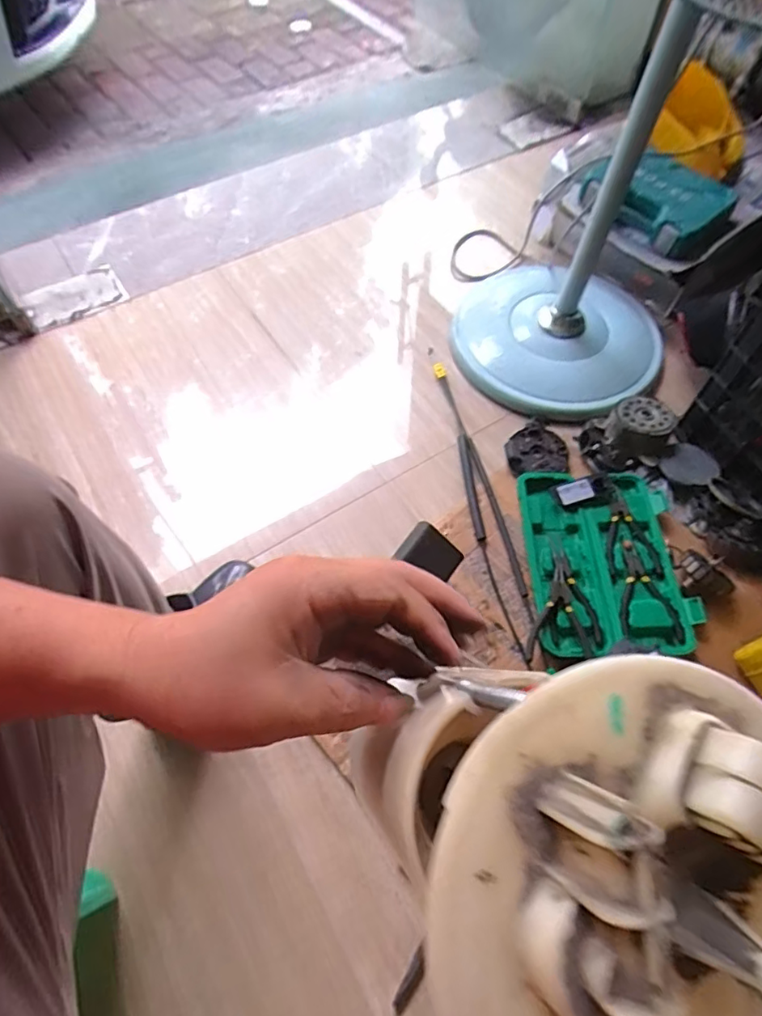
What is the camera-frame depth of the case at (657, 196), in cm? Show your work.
Opposite edges: (596, 162), (719, 223)
Actual size parallel to the image plane ≈ 27.5 cm
Size in pixels = sqrt((719 - 596)^2 + (223 - 162)^2) = 137 px
Focal length ≈ 550 px
Distance from the camera = focal length * actual size / size in pixels = 550 * 27.5 / 137 = 110.4 cm
